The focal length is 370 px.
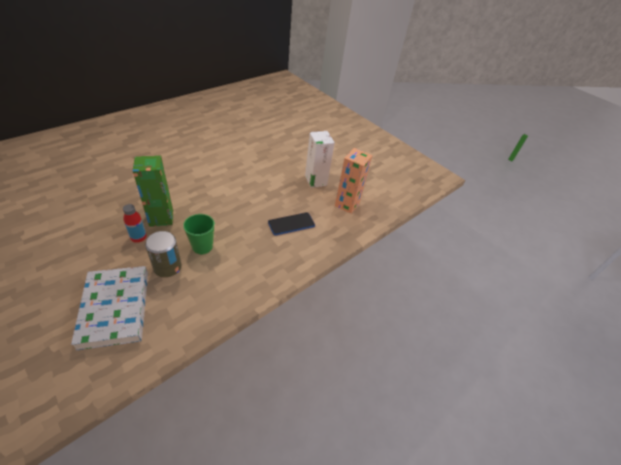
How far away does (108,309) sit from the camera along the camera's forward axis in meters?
0.88

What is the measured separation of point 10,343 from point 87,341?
0.18m

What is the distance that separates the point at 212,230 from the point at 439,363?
1.20 meters

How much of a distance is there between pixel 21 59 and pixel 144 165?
685 mm

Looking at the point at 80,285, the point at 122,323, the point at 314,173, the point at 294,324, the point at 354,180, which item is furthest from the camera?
the point at 294,324

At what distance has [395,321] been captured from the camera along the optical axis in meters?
1.77

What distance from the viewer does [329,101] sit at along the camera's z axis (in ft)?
5.86

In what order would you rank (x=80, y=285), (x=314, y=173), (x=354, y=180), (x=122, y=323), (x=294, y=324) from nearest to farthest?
(x=122, y=323)
(x=80, y=285)
(x=354, y=180)
(x=314, y=173)
(x=294, y=324)

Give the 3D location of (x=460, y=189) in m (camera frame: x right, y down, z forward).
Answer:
(1.034, -0.298, 2.554)

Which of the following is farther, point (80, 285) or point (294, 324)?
point (294, 324)

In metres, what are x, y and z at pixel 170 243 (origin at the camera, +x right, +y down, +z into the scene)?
(-0.354, 0.028, 0.935)

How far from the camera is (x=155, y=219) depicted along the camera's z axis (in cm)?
109.6

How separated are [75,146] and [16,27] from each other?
1.262ft

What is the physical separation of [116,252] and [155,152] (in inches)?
19.03

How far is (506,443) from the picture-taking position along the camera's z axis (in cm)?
144.4

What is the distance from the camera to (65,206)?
3.716 ft

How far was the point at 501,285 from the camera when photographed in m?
2.00

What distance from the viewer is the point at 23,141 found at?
1328 millimetres

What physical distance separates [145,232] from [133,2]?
88.5 cm

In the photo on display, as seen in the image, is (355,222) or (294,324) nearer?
(355,222)

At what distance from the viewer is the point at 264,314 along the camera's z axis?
970 millimetres

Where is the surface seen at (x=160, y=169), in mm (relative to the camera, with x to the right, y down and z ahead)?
(-400, -169, 987)
